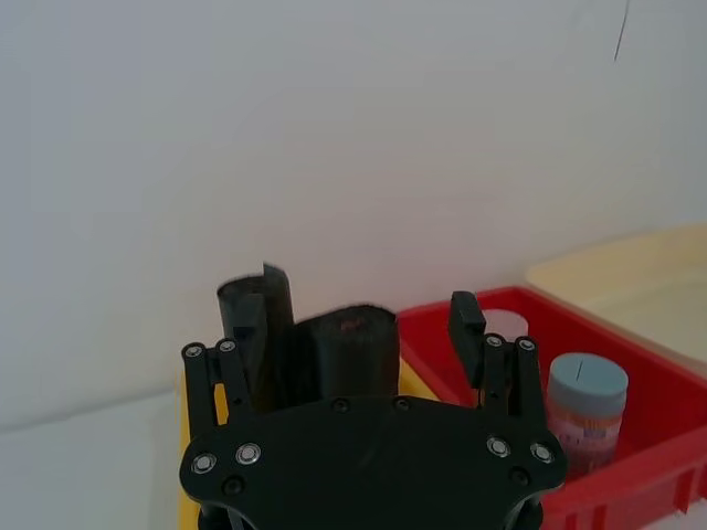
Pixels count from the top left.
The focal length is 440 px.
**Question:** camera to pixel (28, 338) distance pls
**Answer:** about 39.1cm

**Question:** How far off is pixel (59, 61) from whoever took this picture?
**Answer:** about 34.1cm

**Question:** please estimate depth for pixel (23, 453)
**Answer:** about 37.8cm

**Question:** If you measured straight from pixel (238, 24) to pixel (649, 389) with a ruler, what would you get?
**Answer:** about 44.0cm

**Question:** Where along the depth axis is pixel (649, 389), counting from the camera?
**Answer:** about 31.9cm

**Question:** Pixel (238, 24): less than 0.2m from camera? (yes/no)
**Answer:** no

